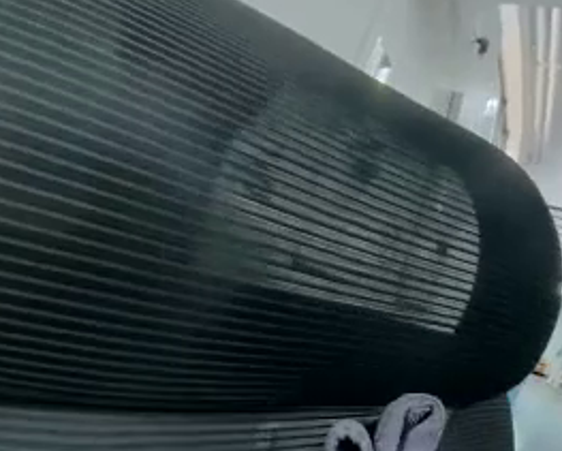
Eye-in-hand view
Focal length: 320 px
Query: What depth does the camera see the surface at column 511, row 127 at?
Result: Approximately 5.785 meters.
Query: What's the distance to the cloth at pixel column 392, row 441 from the camera position?
Result: Approximately 0.080 meters.
Query: How far is the cloth at pixel column 392, row 441 to the surface at column 445, row 257?
Result: Approximately 0.093 meters.
